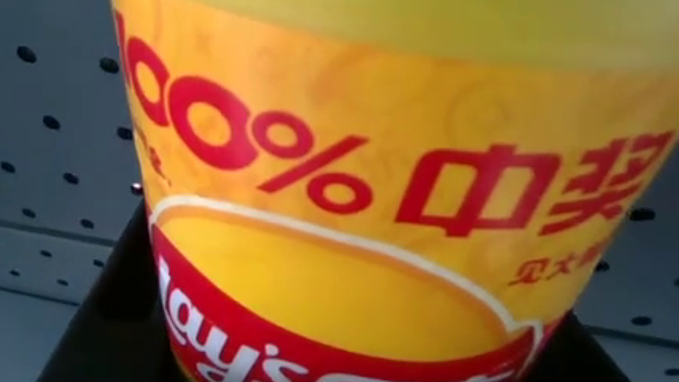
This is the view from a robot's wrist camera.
So how far away from us is the point at 69,64 in this picture? Answer: 14.2 cm
So how far away from us is the point at 15,193 in this picture? Answer: 18.7 cm
So how far away from us is the point at 660,315 in this picture? Answer: 18.2 cm
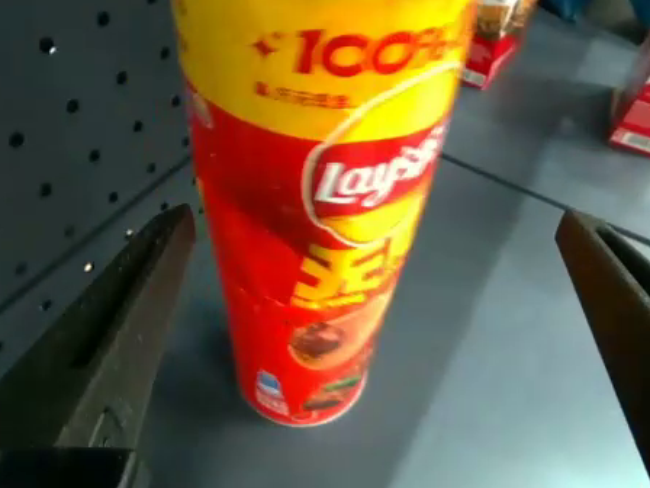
So how far away from us is the point at 599,458 in this picture? Answer: 21.7 cm
So how far away from us is the point at 536,387 in this picture? Answer: 23.9 cm
So how far away from us is the point at 70,112 in this picture? Answer: 18.4 cm
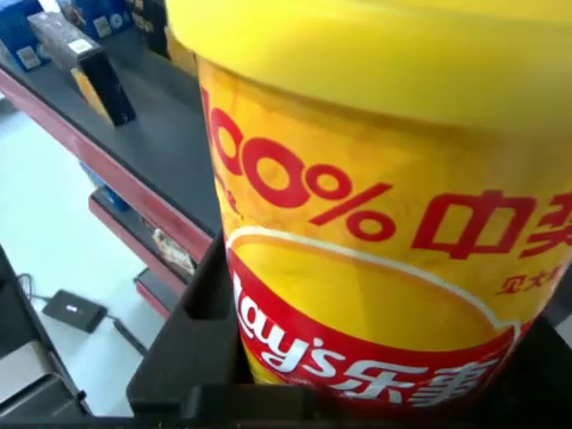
So how far away from us is the point at 32,215 in this picture? Answer: 185.6 cm
So how far away from us is the point at 131,298 in this picture? Answer: 154.6 cm
So how far away from us is the point at 534,224 in this picture? Answer: 4.8 cm
